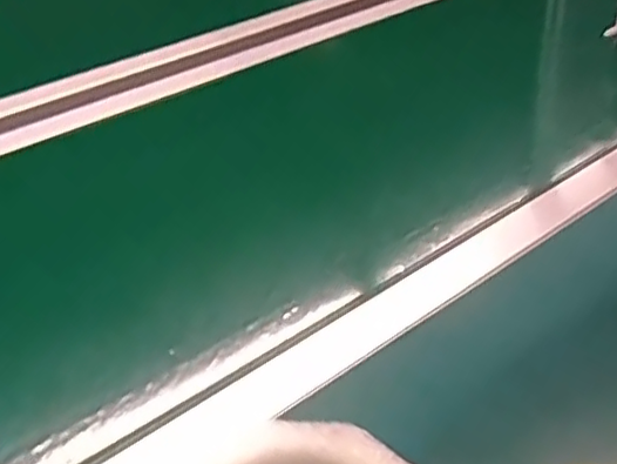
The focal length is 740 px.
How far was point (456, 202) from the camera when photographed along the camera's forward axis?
1.707 meters

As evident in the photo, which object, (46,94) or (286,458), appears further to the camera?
(46,94)

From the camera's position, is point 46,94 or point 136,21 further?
point 136,21

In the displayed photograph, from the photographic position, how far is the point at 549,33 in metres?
1.265

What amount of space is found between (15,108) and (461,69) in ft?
2.774

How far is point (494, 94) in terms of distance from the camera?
4.694ft

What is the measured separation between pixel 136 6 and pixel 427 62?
533 mm

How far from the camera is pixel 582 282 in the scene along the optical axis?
0.523 metres

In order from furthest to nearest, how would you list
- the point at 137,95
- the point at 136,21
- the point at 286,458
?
the point at 136,21 → the point at 137,95 → the point at 286,458

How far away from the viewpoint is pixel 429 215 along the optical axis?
174.4 centimetres

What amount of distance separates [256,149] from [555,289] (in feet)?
3.714

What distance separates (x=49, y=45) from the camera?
1411 mm

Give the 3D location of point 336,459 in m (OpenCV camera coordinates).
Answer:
(0.015, 0.120, 0.385)

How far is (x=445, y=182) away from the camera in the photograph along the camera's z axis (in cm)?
166.8

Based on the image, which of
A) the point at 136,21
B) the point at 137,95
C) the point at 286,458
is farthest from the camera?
the point at 136,21

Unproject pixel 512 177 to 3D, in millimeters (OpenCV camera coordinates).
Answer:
(465, -123, 1666)

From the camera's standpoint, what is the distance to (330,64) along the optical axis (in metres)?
1.414

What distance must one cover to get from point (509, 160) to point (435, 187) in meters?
0.180

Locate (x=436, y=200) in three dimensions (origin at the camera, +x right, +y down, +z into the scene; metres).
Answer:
(0.301, -0.073, 1.714)

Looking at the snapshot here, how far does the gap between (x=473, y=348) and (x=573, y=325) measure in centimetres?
7.2

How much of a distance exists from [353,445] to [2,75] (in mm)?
1277

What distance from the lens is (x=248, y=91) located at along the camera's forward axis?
1477 mm
